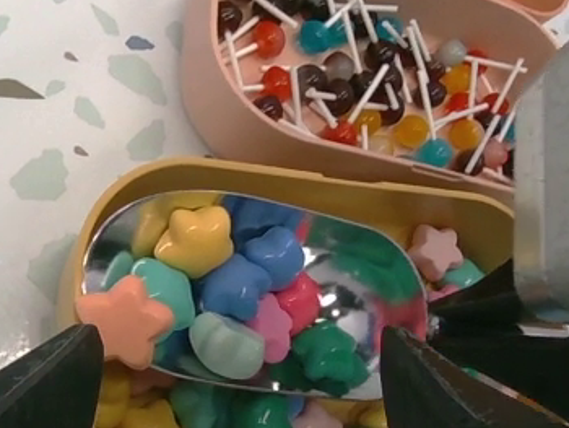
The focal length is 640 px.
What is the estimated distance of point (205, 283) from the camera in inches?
7.38

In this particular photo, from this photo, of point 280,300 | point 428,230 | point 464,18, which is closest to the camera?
point 280,300

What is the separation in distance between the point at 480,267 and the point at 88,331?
0.194 metres

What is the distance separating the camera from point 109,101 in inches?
9.37

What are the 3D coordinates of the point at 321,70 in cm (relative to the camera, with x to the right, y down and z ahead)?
(1.5, -6.0, 26.8)

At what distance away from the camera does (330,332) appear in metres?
0.209

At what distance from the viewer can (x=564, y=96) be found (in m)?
0.089

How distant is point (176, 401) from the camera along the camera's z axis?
0.191m

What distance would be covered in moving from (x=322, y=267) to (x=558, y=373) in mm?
86

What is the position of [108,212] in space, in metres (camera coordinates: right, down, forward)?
(-0.051, 0.000, 0.183)

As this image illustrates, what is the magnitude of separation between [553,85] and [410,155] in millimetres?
201

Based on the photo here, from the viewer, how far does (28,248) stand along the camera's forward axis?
0.206 metres

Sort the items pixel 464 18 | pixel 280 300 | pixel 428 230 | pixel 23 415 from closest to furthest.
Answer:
pixel 23 415
pixel 280 300
pixel 428 230
pixel 464 18

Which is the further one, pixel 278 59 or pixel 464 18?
pixel 464 18

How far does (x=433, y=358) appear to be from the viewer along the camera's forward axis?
117 millimetres

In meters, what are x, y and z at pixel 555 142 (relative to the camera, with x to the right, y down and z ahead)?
(0.038, -0.010, 0.090)

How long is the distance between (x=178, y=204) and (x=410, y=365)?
0.096 meters

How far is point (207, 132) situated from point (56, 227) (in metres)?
0.065

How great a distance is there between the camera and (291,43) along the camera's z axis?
28.2 centimetres

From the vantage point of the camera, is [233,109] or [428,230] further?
[428,230]

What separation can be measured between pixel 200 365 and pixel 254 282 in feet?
0.096

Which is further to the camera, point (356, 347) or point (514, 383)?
point (356, 347)

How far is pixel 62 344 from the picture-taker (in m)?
0.125
